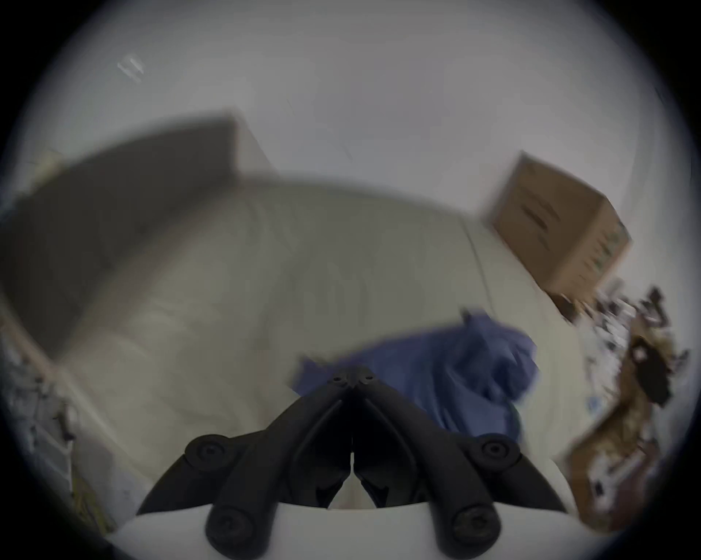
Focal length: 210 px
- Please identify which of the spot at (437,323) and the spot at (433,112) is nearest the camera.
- the spot at (437,323)
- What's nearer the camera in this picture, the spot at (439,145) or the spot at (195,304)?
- the spot at (195,304)
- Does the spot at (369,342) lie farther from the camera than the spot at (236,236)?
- nope
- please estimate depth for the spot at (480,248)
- roughly 60.6 cm
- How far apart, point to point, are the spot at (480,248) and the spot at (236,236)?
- roughly 73.3 cm
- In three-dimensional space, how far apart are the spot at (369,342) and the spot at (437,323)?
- roughly 13.5 cm
